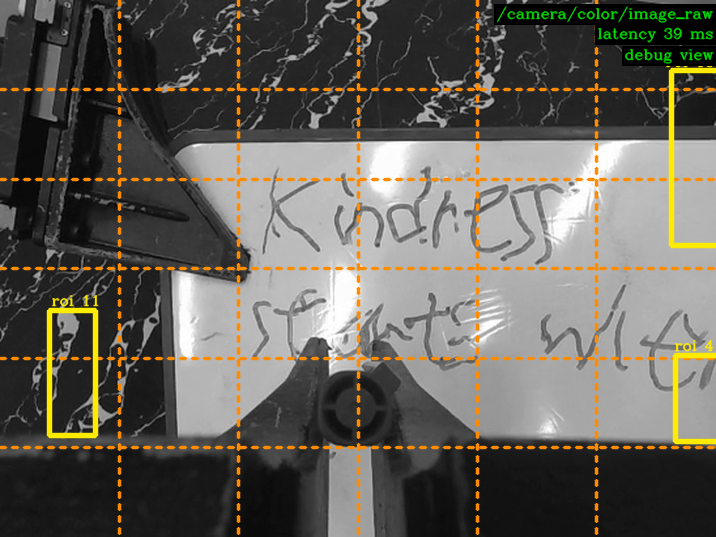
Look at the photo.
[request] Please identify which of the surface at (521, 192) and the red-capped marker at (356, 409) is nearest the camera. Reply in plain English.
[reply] Looks like the red-capped marker at (356, 409).
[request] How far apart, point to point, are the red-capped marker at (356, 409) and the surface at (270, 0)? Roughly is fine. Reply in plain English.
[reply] About 24 inches.
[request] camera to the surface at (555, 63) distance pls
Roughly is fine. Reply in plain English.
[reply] It's 19 inches away.
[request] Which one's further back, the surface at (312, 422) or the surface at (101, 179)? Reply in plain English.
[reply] That's the surface at (101, 179).
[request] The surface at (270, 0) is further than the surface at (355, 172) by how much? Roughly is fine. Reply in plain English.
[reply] It's 14 inches deeper.
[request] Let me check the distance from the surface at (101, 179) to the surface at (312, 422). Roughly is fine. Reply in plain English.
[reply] It's about 7 inches.
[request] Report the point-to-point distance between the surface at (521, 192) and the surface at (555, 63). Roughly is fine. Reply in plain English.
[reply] About 13 inches apart.
